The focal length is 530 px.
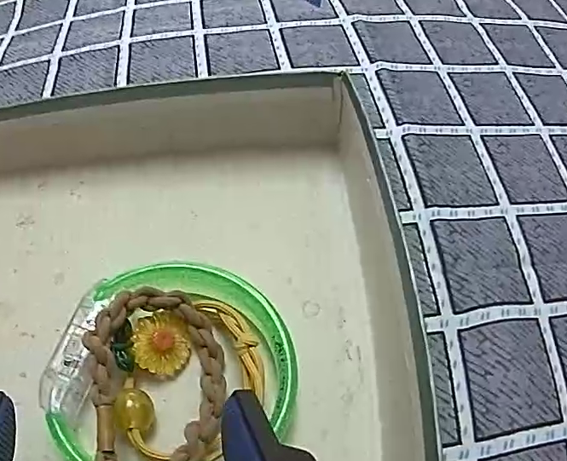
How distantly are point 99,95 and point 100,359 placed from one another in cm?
10.0

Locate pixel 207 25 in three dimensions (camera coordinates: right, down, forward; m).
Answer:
(-0.035, -0.111, 0.267)

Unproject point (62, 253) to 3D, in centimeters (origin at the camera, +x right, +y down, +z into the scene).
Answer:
(-8.0, 0.8, 17.8)

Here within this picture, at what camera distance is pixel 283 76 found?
0.187m

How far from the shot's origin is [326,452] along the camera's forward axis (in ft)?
0.471

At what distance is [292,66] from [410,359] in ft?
0.517

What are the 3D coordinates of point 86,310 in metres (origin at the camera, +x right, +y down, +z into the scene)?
(-0.058, 0.024, 0.147)

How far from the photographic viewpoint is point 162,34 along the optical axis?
0.860ft

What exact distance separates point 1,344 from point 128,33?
18.4 centimetres

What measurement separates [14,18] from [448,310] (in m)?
0.305

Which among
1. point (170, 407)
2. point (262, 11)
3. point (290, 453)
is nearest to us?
point (290, 453)

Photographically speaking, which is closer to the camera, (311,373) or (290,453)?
(290,453)

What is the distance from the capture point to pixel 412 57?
25.0 cm

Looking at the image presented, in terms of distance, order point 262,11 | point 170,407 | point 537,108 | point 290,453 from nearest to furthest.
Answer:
point 290,453 → point 170,407 → point 537,108 → point 262,11

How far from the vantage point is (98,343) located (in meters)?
0.142

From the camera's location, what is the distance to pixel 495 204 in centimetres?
19.8

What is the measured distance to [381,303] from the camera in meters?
0.159

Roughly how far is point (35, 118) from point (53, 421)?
0.119m

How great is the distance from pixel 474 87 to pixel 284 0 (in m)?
0.116

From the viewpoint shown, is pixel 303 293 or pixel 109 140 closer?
pixel 303 293

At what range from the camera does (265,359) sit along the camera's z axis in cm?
14.9

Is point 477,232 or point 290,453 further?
point 477,232

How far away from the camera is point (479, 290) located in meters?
0.176
